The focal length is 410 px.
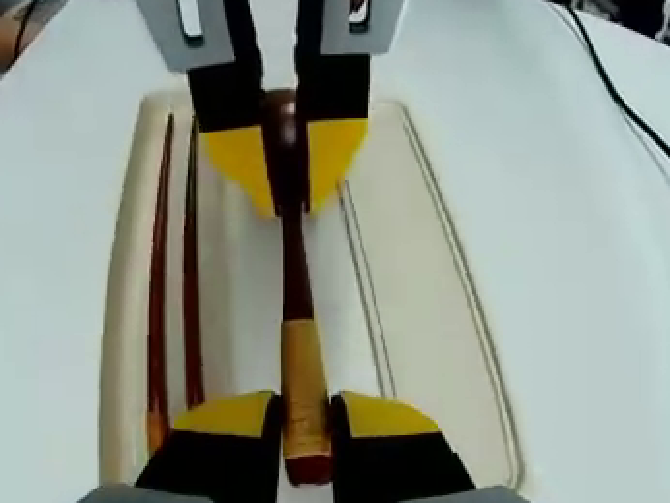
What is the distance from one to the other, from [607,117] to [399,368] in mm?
293

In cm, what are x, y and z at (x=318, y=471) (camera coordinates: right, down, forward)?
(-0.4, 7.0, 11.6)

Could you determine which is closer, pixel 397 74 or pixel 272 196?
pixel 272 196

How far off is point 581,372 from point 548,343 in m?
0.025

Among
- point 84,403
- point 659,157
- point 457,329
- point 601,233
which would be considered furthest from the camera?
point 659,157

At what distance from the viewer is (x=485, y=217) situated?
21.5cm

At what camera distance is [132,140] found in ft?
0.703

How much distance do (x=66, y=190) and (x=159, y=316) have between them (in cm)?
10.2

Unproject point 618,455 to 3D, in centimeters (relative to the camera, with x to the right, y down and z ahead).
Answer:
(14.4, 10.7, 15.0)

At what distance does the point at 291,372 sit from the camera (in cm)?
13.1

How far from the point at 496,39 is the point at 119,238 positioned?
1.159ft

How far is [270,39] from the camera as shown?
28.3 cm

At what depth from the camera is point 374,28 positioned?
0.363 feet

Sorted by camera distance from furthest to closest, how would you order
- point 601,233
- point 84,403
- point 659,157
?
1. point 659,157
2. point 601,233
3. point 84,403

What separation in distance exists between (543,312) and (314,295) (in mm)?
116

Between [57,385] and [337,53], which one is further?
[57,385]

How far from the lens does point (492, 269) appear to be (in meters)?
0.198

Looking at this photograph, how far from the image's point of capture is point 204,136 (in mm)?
126

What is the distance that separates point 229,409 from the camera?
0.094 meters

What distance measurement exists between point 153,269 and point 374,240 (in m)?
0.107

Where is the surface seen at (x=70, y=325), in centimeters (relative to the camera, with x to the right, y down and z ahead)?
(-12.1, 3.8, 15.9)

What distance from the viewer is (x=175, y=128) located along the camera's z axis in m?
0.224
